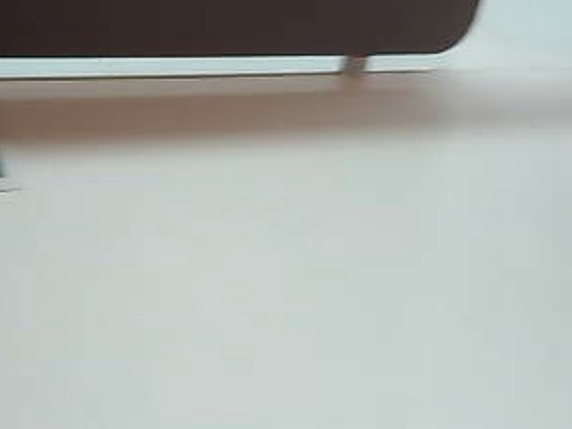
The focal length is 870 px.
How far does the spot at pixel [185, 347] lie from the point of view of this shot?
A) 44 centimeters B) 21 centimeters C) 186 centimeters D) 90 centimeters
A) 44 centimeters
From this vantage point, how far off is the spot at pixel [368, 118]?
A) 145 centimeters B) 300 centimeters C) 70 centimeters
C) 70 centimeters
Is it the case that the spot at pixel [455, 50] is closer to the camera than the spot at pixel [372, 239]?
A) Yes B) No
B) No
Which is farther from the spot the photo was taken from, the spot at pixel [218, 99] or the spot at pixel [31, 201]?
A) the spot at pixel [31, 201] B) the spot at pixel [218, 99]
B) the spot at pixel [218, 99]
So how far away from us is the spot at pixel [243, 328] in this picture?
A) 20 centimeters B) 46 centimeters C) 70 centimeters D) 30 centimeters
B) 46 centimeters
